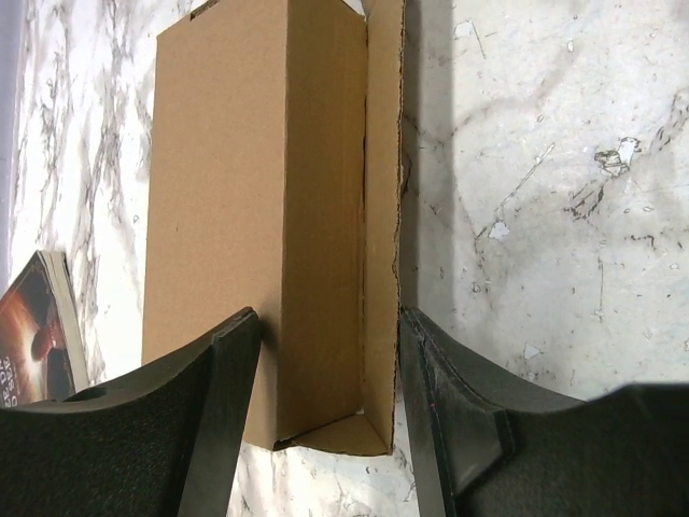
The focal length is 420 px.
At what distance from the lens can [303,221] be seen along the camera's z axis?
0.153 metres

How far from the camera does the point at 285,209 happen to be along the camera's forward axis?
14.8 cm

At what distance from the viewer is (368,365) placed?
0.165 m

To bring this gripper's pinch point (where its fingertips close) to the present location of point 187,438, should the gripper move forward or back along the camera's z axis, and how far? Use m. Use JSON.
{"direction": "back", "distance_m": 0.067}

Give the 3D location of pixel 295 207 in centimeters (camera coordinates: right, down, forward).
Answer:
(-1.9, -2.0, 15.0)

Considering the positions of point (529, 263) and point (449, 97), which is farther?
point (449, 97)

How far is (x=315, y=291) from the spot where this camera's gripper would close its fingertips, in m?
0.012

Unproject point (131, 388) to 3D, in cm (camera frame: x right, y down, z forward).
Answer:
(-4.0, 2.3, 7.8)

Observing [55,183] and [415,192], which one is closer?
[415,192]

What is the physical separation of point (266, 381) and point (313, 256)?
0.155 ft

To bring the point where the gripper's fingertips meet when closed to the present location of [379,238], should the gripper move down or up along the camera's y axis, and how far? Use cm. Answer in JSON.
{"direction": "up", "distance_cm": 2.8}

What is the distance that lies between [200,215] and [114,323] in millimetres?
201

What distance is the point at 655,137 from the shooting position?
128 mm

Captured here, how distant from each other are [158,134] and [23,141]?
1.340 feet

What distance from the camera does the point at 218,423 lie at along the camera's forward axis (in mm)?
100

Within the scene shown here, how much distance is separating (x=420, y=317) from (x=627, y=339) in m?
0.064

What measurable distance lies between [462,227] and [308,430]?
0.310ft

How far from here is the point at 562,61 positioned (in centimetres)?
14.5

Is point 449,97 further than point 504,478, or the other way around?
point 449,97

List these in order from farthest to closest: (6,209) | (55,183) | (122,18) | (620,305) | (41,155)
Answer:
(6,209)
(41,155)
(55,183)
(122,18)
(620,305)

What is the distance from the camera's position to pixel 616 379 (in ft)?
0.426

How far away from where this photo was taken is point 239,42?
167 mm

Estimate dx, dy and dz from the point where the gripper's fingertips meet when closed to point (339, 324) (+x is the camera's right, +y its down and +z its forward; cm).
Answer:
(0.4, 0.5, 1.5)

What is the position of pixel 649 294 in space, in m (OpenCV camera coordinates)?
(0.091, 0.009, 0.126)

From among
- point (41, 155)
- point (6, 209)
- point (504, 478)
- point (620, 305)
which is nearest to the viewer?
point (504, 478)

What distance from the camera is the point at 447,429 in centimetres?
8.3

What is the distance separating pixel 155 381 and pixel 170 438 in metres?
0.012
